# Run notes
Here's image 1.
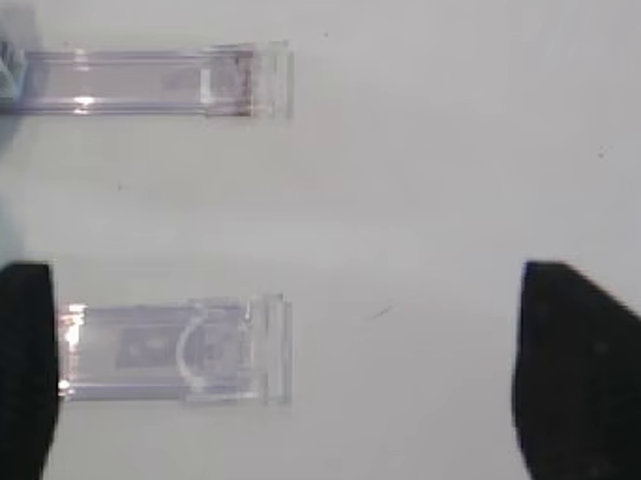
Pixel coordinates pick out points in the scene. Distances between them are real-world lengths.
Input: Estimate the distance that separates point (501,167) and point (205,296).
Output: 133 mm.
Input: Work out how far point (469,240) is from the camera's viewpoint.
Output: 363 mm.
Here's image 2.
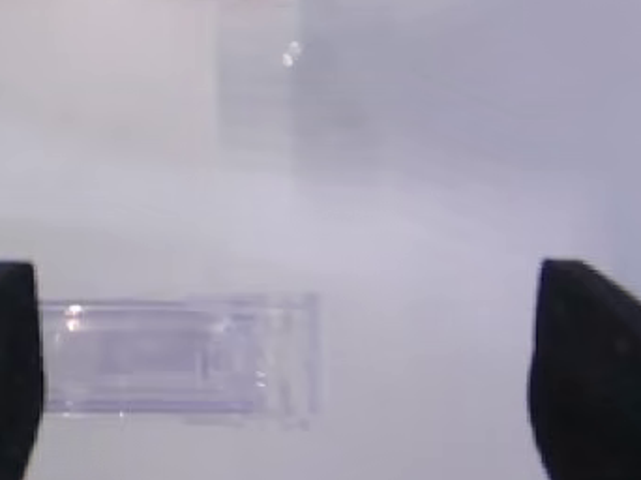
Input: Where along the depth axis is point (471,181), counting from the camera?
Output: 252 mm.
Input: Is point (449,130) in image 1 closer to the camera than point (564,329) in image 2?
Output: No.
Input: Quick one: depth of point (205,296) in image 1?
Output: 348 mm.
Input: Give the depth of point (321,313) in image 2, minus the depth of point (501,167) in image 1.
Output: -115 mm.
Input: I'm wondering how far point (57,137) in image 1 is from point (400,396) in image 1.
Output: 178 mm.
